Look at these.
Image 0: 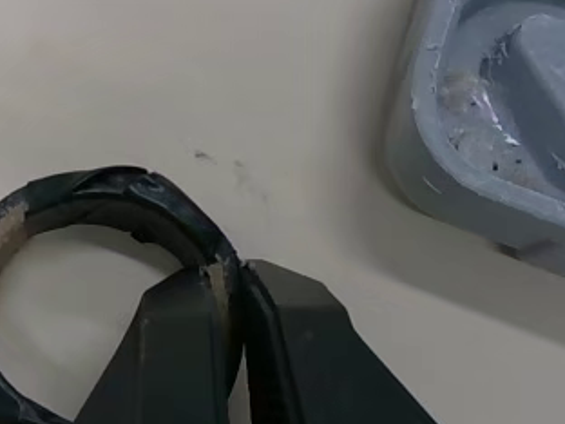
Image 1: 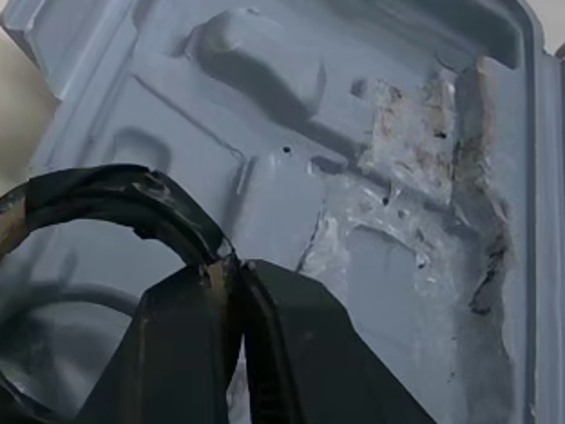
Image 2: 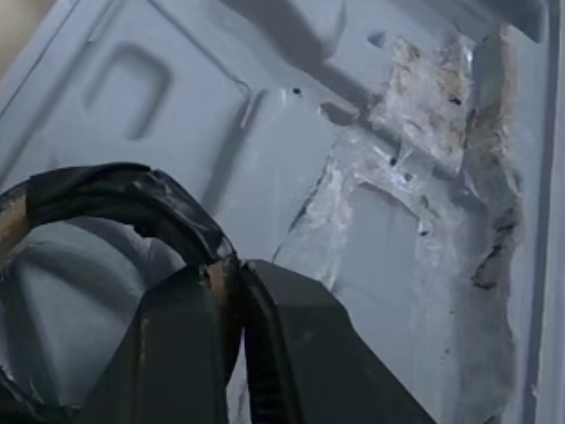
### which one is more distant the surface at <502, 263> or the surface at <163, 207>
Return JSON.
{"result": "surface at <502, 263>"}

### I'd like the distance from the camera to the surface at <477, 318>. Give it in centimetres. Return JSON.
{"result_cm": 16.7}

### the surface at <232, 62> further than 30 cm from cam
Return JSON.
{"result": false}

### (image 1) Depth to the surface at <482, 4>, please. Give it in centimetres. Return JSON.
{"result_cm": 23.1}

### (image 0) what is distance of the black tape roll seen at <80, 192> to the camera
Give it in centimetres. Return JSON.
{"result_cm": 9.9}

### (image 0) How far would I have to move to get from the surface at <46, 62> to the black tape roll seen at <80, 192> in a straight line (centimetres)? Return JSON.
{"result_cm": 3.4}

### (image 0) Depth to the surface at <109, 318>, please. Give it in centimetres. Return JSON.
{"result_cm": 10.5}

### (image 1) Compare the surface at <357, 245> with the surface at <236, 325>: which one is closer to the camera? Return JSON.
{"result": "surface at <236, 325>"}

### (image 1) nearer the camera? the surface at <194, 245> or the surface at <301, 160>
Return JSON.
{"result": "surface at <194, 245>"}

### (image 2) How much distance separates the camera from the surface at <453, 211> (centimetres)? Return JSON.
{"result_cm": 18.2}

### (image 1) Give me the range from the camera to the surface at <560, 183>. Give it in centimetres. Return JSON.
{"result_cm": 20.8}

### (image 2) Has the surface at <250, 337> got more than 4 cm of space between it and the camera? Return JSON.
{"result": true}

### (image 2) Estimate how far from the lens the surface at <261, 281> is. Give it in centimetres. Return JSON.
{"result_cm": 8.9}

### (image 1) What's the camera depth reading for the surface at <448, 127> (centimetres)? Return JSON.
{"result_cm": 21.5}

